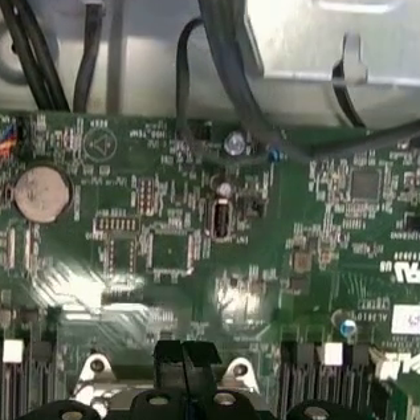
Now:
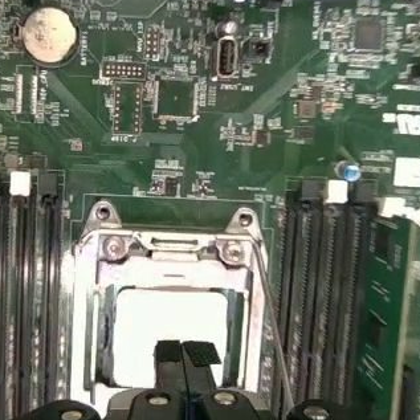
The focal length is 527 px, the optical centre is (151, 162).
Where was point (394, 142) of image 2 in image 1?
[390, 290]
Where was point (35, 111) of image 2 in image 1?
[28, 266]
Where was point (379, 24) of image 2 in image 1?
[376, 174]
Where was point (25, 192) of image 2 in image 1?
[18, 359]
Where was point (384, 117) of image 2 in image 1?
[381, 266]
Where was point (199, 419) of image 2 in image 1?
on the gripper
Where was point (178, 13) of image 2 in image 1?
[172, 167]
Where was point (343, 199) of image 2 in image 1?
[339, 361]
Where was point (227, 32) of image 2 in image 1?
[222, 194]
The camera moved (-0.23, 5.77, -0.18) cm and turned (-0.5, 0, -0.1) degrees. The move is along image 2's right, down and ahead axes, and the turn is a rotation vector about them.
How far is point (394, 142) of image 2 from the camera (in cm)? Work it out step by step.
In image 1: (390, 290)
Lens distortion: small
Corrected for the turn = (390, 290) rotated by (0.5, 0, 0.1) degrees = (389, 286)
Disparity in y = 286 - 142 = 144 px
Pixels from centre = 286 - 162 = 124 px
Depth = (focal length * move down - pixels from centre * move ahead) / disparity = (527 * 5.77 - 124 * (-0.18)) / 144 = (3040.79 - (-22.32)) / 144 = 3063.11 / 144 = 21.3 cm
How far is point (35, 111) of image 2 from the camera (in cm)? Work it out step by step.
In image 1: (28, 266)
Lens distortion: small
Corrected for the turn = (28, 266) rotated by (0.5, 0, 0.1) degrees = (28, 261)
Disparity in y = 261 - 111 = 150 px
Pixels from centre = 261 - 162 = 99 px
Depth = (focal length * move down - pixels from centre * move ahead) / disparity = (527 * 5.77 - 99 * (-0.18)) / 150 = (3040.79 - (-17.82)) / 150 = 3058.61 / 150 = 20.4 cm
